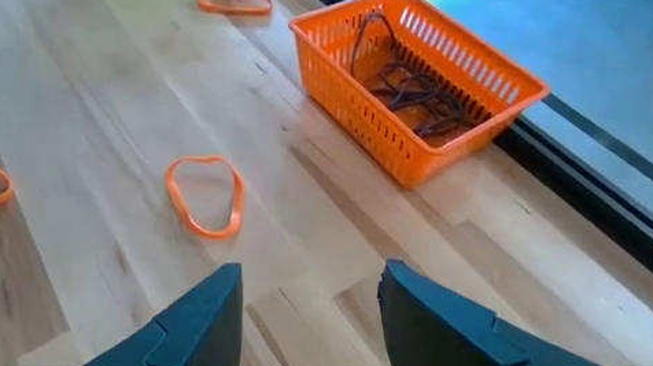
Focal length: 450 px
Measured against the claw, the orange basket at pixel x=417, y=73 lies right.
For the fingertips to be even with the orange basket at pixel x=417, y=73, the arm must advance 289 millimeters.
